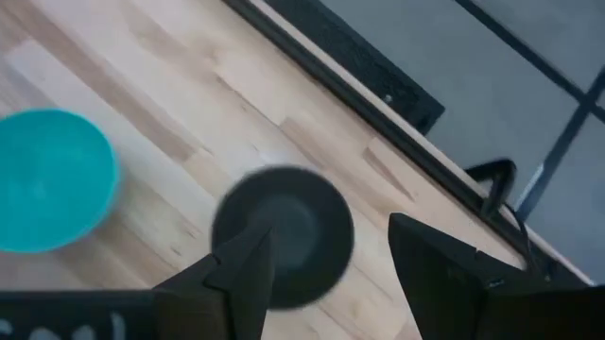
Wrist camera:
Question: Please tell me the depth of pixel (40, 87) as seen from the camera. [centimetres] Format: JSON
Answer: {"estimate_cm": 39.8}

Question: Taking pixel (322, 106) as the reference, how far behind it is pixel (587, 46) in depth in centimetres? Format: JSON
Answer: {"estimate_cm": 130.1}

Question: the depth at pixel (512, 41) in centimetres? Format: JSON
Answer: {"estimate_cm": 167.4}

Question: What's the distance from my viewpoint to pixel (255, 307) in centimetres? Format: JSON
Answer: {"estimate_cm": 7.8}

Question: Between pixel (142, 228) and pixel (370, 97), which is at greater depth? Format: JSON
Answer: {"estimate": "pixel (370, 97)"}

